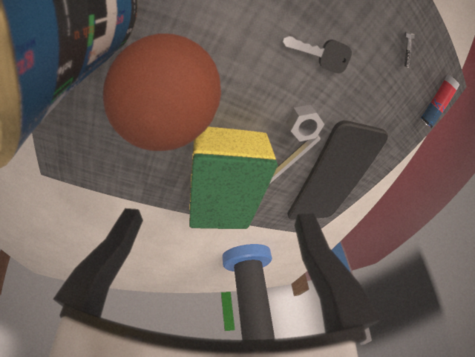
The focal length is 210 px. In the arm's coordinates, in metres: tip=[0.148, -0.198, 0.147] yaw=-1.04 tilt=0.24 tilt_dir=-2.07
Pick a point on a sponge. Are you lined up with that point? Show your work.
Sponge: at (229, 177)
Going straight down, the gripper lands at: (210, 119)
Error right in the image ≈ 0.010 m
Error up in the image ≈ -0.026 m
Image right, in the arm's axes = (cos(yaw), sin(yaw)) = (cos(-1.04), sin(-1.04)) = (0.506, -0.862)
Image up, in the arm's axes = (-sin(yaw), cos(yaw)) = (0.862, 0.506)
Move = error right * image right + error up * image up = 0.010 * (0.506, -0.862) + (-0.026) * (0.862, 0.506) = (-0.017, -0.022) m
Target = tip + move = (0.148, -0.198) + (-0.017, -0.022) = (0.131, -0.220) m
Length of the move = sqrt((-0.017)^2 + (-0.022)^2) = 0.028 m
Lined up (within 0.02 m)? 0.028 >= 0.02, so no
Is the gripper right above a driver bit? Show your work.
Driver bit: at (294, 156)
Going straight down, the gripper lands at: (210, 119)
Error right in the image ≈ 0.075 m
Error up in the image ≈ -0.040 m
Image right, in the arm's axes = (cos(yaw), sin(yaw)) = (cos(-1.04), sin(-1.04)) = (0.506, -0.862)
Image up, in the arm's axes = (-sin(yaw), cos(yaw)) = (0.862, 0.506)
Move = error right * image right + error up * image up = 0.075 * (0.506, -0.862) + (-0.040) * (0.862, 0.506) = (0.003, -0.085) m
Target = tip + move = (0.148, -0.198) + (0.003, -0.085) = (0.151, -0.283) m
Length of the move = sqrt(0.003^2 + (-0.085)^2) = 0.085 m
Lined up (within 0.02 m)? 0.085 >= 0.02, so no
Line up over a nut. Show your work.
Nut: at (308, 128)
Going straight down, the gripper lands at: (210, 119)
Error right in the image ≈ 0.081 m
Error up in the image ≈ -0.010 m
Image right, in the arm's axes = (cos(yaw), sin(yaw)) = (cos(-1.04), sin(-1.04)) = (0.506, -0.862)
Image up, in the arm's axes = (-sin(yaw), cos(yaw)) = (0.862, 0.506)
Move = error right * image right + error up * image up = 0.081 * (0.506, -0.862) + (-0.010) * (0.862, 0.506) = (0.032, -0.075) m
Target = tip + move = (0.148, -0.198) + (0.032, -0.075) = (0.180, -0.273) m
Length of the move = sqrt(0.032^2 + (-0.075)^2) = 0.082 m
Lined up already (within 0.02 m)? 0.082 >= 0.02, so no
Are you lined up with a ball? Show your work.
Ball: at (162, 92)
Going straight down, the gripper lands at: (210, 119)
Error right in the image ≈ -0.017 m
Error up in the image ≈ 0.054 m
Image right, in the arm's axes = (cos(yaw), sin(yaw)) = (cos(-1.04), sin(-1.04)) = (0.506, -0.862)
Image up, in the arm's axes = (-sin(yaw), cos(yaw)) = (0.862, 0.506)
Move = error right * image right + error up * image up = -0.017 * (0.506, -0.862) + 0.054 * (0.862, 0.506) = (0.038, 0.042) m
Target = tip + move = (0.148, -0.198) + (0.038, 0.042) = (0.186, -0.156) m
Length of the move = sqrt(0.038^2 + 0.042^2) = 0.057 m
Lined up (within 0.02 m)? 0.057 >= 0.02, so no
